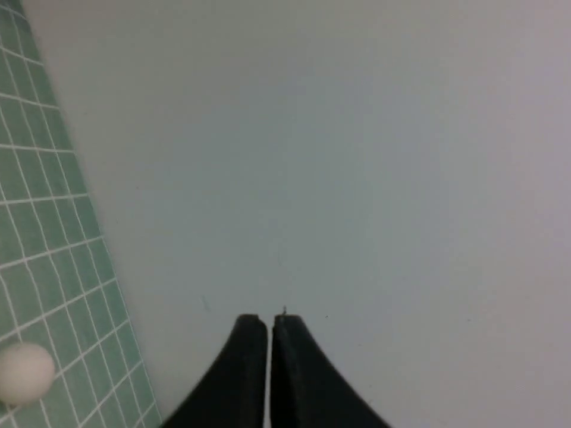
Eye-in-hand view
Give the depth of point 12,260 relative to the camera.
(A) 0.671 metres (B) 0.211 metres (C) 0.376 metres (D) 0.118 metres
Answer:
C
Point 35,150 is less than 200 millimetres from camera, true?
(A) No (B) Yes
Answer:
A
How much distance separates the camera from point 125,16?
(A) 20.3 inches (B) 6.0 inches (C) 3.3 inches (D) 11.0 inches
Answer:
A
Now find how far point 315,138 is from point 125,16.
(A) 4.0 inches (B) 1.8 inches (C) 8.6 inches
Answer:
C
